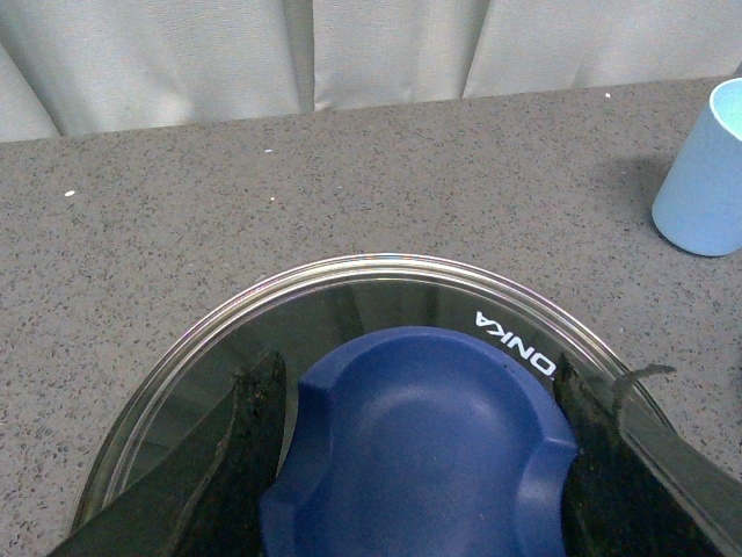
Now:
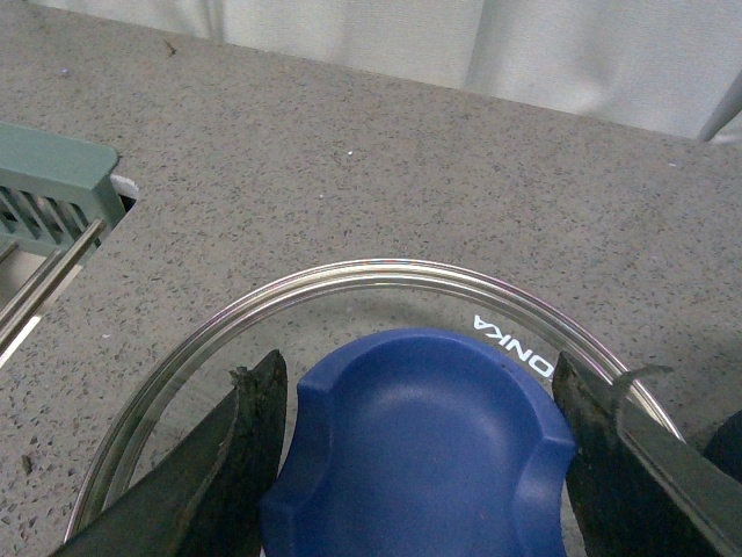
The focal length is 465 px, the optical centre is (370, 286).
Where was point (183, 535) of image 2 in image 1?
on the gripper
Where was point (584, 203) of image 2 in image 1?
[161, 231]
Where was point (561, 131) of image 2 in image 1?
[154, 152]
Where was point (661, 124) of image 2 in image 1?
[255, 111]
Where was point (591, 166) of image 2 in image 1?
[178, 183]
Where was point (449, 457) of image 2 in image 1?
moved
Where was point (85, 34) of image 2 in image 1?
out of view
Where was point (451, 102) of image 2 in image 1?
[34, 156]
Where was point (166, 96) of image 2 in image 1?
out of view
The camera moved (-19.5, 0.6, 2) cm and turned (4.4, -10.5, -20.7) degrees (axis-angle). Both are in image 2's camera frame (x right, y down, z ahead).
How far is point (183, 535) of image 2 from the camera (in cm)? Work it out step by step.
Match in image 1: it moves with the camera, so can't triangulate
Depth by eye ≈ 5.8 cm
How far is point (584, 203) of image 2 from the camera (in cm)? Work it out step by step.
Match in image 1: (161, 231)
Lens distortion: small
Corrected for the turn = (161, 231) rotated by (-4.4, 10.5, 20.7) degrees = (280, 218)
Shift in x = 280 − 584 = -304 px
Pixels from centre = 280 − 370 = -90 px
Depth = (focal length × move right − pixels from centre × move ahead) ÷ shift = (465 × (-19.5) − (-90) × 2) ÷ (-304) = (-9067.5 − (-180)) ÷ (-304) = -8887.5 ÷ (-304) = 29.2 cm
